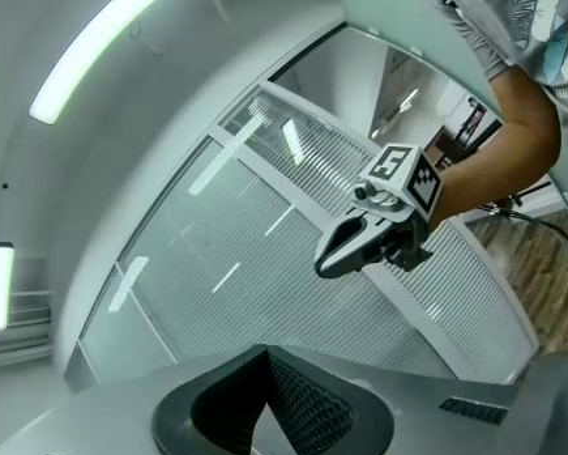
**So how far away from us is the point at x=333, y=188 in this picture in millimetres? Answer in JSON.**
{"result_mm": 1017}

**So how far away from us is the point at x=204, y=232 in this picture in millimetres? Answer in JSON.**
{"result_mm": 1132}

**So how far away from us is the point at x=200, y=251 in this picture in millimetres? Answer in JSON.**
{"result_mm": 1117}

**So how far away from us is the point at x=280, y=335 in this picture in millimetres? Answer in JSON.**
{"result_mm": 944}

